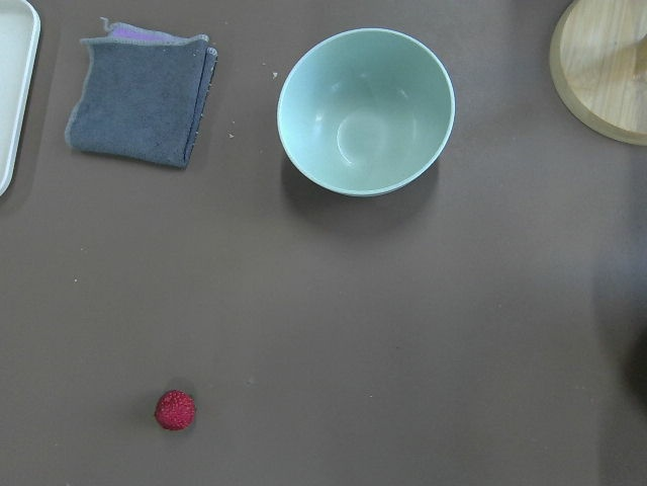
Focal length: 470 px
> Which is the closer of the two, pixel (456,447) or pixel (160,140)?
pixel (456,447)
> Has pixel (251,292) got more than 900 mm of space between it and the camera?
no
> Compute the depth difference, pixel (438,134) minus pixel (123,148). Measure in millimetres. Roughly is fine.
-77 mm
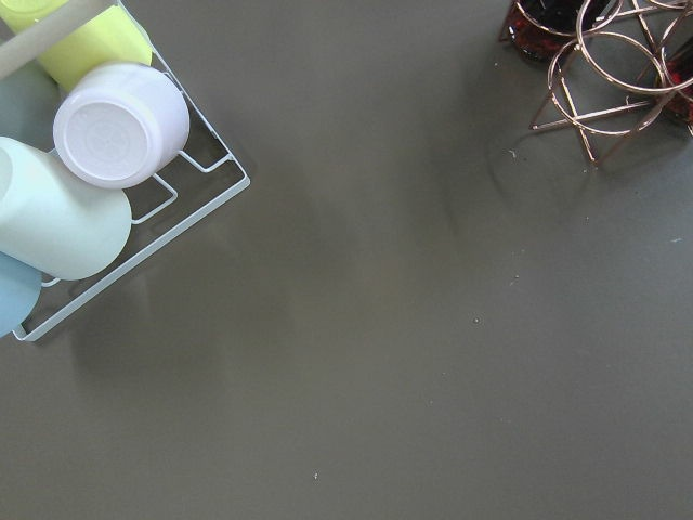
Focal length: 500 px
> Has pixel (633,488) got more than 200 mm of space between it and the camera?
yes
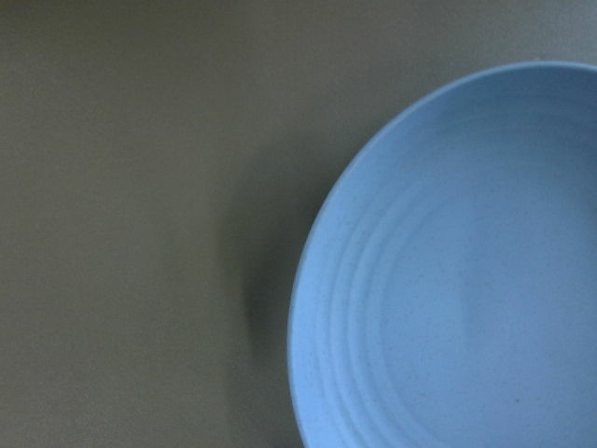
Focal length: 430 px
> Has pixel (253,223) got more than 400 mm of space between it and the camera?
no
